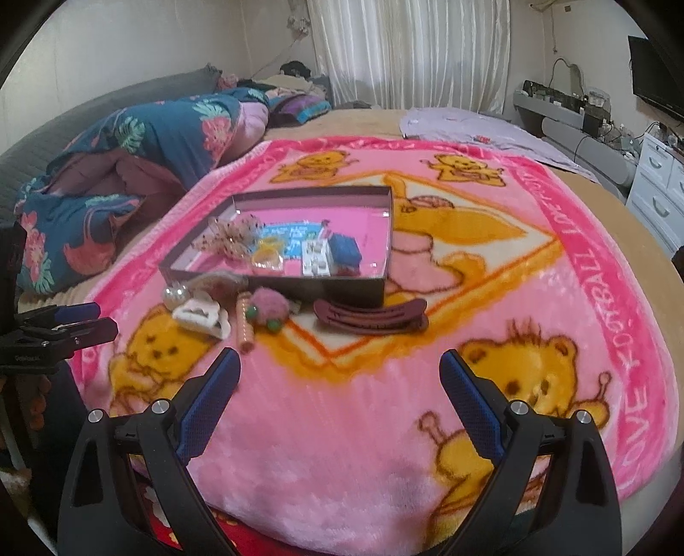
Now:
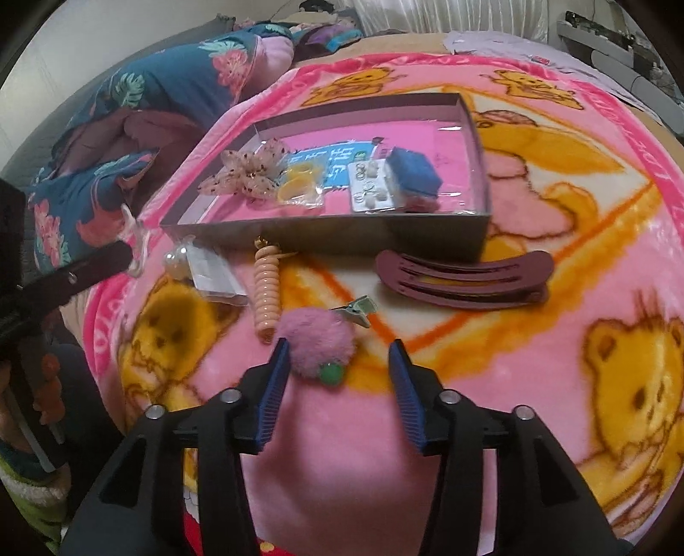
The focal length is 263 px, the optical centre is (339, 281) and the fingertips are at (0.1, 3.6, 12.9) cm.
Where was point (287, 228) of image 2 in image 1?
[257, 281]
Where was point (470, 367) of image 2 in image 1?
[370, 366]
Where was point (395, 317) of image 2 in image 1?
[325, 338]
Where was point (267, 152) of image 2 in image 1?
[244, 224]
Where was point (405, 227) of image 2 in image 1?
[334, 286]
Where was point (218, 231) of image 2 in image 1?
[204, 278]
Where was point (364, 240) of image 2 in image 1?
[310, 292]
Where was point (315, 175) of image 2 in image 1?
[278, 247]
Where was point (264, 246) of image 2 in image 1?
[242, 292]
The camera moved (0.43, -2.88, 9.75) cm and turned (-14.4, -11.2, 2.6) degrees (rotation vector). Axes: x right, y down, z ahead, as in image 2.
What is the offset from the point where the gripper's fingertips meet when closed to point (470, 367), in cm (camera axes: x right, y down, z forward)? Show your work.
Match in image 1: (370, 366)
Lens distortion: significant, but it mostly cancels in the depth
With the camera's turn undone = (370, 366) rotated by (14.4, 11.2, -2.6) degrees = (424, 296)
Disparity in y = 296 - 367 = -71 px
Pixels from centre = 296 - 281 = 15 px
Depth = (focal length * move down - pixels from centre * move ahead) / disparity = (263 * (-2.88) - 15 * 9.75) / (-71) = (-757.44 - 146.25) / (-71) = -903.69 / (-71) = 12.7 cm
Right of the camera: about 7.3 cm
Down from the camera: about 4.8 cm
Offset = (right, down, depth) - fingertips = (7.3, 4.8, 12.7) - (0.1, 3.6, 12.9) = (7.2, 1.2, -0.2) cm
Between the fingers? no
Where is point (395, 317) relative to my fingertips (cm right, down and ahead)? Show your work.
Match in image 1: (325, 338)
Lens distortion: small
With the camera's turn undone = (325, 338) rotated by (14.4, 11.2, -2.6) degrees = (378, 270)
Disparity in y = 270 - 317 = -47 px
Pixels from centre = 270 - 281 = -11 px
Depth = (focal length * move down - pixels from centre * move ahead) / disparity = (263 * (-2.88) - (-11) * 9.75) / (-47) = (-757.44 - (-107.25)) / (-47) = -650.19 / (-47) = 13.8 cm
Right of the camera = (x - centre x) * depth / focal length = (395 - 339) * 13.8 / 263 = 2.9 cm
Down from the camera = (y - centre y) * depth / focal length = (317 - 281) * 13.8 / 263 = 1.9 cm
Offset = (right, down, depth) - fingertips = (2.9, 1.9, 13.8) - (0.1, 3.6, 12.9) = (2.8, -1.7, 0.9) cm
Between the fingers? maybe
